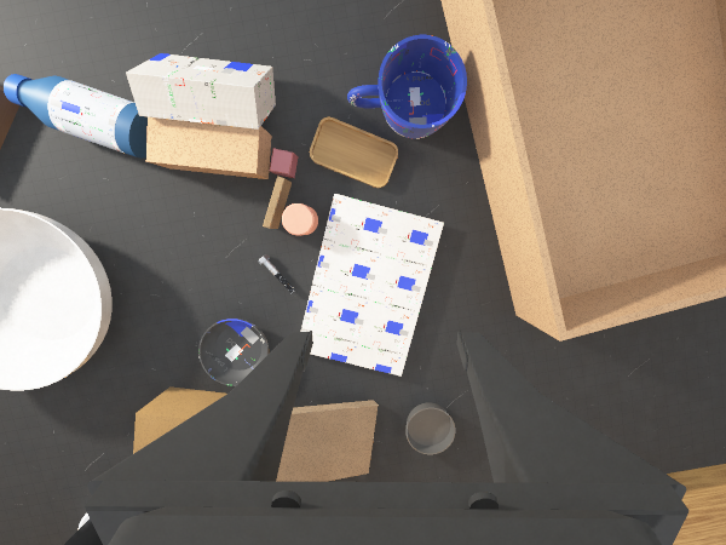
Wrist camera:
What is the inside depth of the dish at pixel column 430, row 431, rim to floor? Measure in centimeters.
Roughly 1.4 cm.
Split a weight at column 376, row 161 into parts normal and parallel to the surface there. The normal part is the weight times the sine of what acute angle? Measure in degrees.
Roughly 90°.
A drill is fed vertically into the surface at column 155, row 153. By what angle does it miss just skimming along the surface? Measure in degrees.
Roughly 90°.
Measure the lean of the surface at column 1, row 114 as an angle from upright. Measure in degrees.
Roughly 0°.
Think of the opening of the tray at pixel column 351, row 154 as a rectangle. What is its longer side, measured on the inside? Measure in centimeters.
Roughly 9.0 cm.
